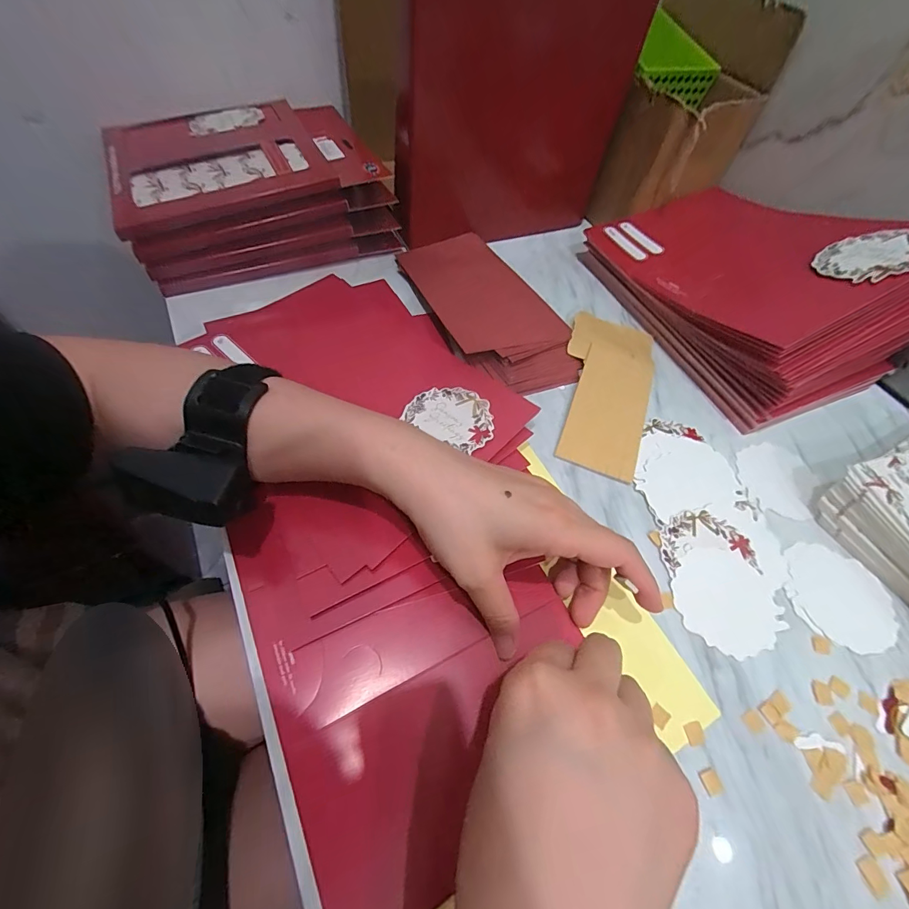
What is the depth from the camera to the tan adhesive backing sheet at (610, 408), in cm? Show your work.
Edge pixels: (619, 324), (590, 471)
Real size across the view ≈ 13.2 cm
Size in pixels = sqrt((619 - 590)^2 + (471 - 324)^2) = 150 px
Focal length ≈ 420 px
Distance from the camera = focal length * real size / size in pixels = 420 * 13.2 / 150 = 37.0 cm
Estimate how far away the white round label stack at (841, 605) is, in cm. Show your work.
Edge pixels: (786, 550), (892, 647)
Real size across the view ≈ 9.9 cm
Size in pixels = sqrt((892 - 786)^2 + (647 - 550)^2) = 144 px
Distance from the camera = focal length * real size / size in pixels = 420 * 9.9 / 144 = 28.9 cm
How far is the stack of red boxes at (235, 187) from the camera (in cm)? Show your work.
Edge pixels: (111, 216), (386, 167)
Real size across the view ≈ 28.7 cm
Size in pixels = sqrt((386 - 111)^2 + (216 - 167)^2) = 279 px
Distance from the camera = focal length * real size / size in pixels = 420 * 28.7 / 279 = 43.2 cm
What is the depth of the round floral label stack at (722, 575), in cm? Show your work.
Edge pixels: (700, 509), (743, 660)
Real size across the view ≈ 10.7 cm
Size in pixels = sqrt((743 - 700)^2 + (660 - 509)^2) = 157 px
Distance from the camera = focal length * real size / size in pixels = 420 * 10.7 / 157 = 28.6 cm
